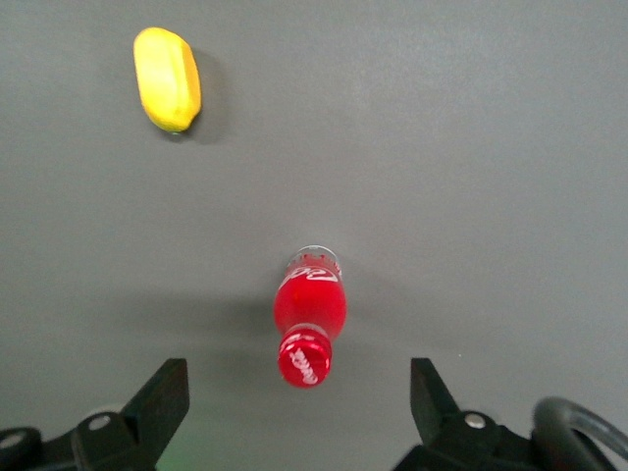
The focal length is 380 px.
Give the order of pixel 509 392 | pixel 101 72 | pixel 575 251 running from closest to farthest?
pixel 101 72, pixel 575 251, pixel 509 392

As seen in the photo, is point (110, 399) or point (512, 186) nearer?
point (512, 186)

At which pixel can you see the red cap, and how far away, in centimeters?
(303, 358), 18.5 centimeters

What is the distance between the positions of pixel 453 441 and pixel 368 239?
11.01 inches

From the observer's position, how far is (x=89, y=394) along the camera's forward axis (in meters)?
0.39

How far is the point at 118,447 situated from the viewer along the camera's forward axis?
8.3cm

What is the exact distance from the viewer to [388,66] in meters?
0.34

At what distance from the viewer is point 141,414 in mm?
106

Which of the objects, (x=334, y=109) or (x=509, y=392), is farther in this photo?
(x=509, y=392)

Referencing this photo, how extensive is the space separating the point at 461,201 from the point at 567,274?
0.13 metres

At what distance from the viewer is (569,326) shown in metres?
0.38

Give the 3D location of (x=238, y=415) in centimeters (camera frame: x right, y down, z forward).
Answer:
(-8.3, 18.8, 39.3)

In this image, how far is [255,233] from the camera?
0.36 m

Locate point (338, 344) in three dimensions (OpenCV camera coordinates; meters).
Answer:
(0.019, 0.110, 0.381)

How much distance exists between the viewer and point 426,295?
0.37 m

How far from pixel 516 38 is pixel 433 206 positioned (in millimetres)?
165

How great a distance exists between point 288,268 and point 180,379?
185 millimetres

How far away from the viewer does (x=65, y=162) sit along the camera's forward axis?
0.35m
